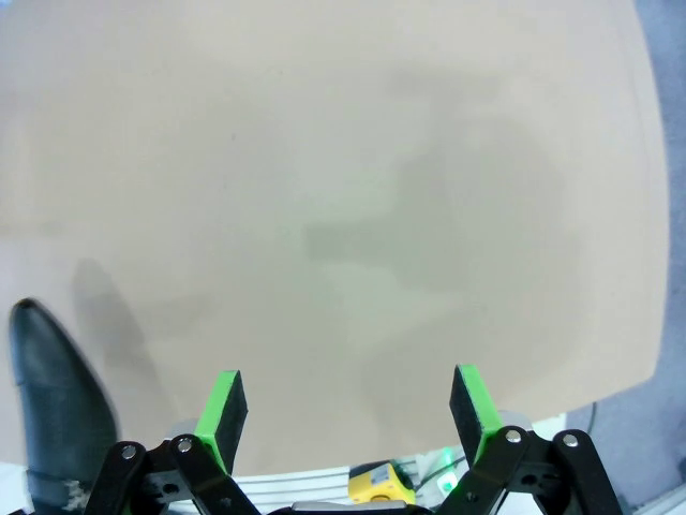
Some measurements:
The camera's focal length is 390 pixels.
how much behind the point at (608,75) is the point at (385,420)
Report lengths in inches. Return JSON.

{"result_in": 4.2}

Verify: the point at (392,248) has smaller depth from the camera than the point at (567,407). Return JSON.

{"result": true}

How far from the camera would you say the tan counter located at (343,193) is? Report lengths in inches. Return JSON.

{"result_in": 11.4}

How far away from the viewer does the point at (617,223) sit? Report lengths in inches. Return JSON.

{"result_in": 11.3}

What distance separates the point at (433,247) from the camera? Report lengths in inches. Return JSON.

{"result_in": 11.8}

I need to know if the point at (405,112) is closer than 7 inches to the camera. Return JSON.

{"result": false}

